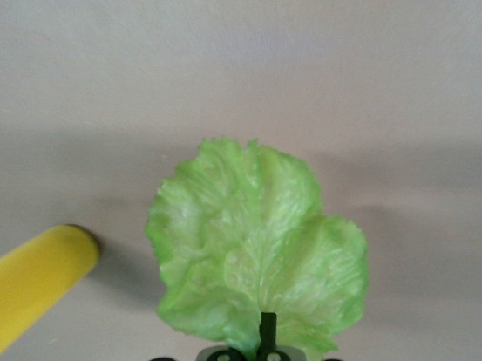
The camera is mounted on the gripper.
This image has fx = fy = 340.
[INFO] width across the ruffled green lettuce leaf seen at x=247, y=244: 9.8 cm
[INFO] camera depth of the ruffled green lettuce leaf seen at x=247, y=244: 13.7 cm
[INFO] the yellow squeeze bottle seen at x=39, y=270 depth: 23.0 cm
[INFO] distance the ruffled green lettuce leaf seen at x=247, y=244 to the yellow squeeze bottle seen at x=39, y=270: 18.1 cm
